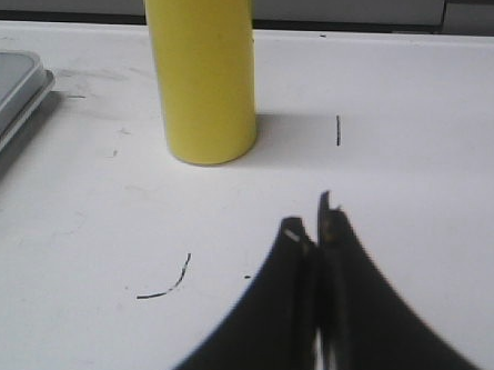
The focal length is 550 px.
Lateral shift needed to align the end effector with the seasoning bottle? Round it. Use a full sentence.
Measured sideways from the fingers, the position of the seasoning bottle is 7 cm left.
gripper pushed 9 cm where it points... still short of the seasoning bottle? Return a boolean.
true
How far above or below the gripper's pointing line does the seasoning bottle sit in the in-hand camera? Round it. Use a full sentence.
In the end effector frame, the vertical misalignment between the approach axis and the seasoning bottle is 1 cm up.
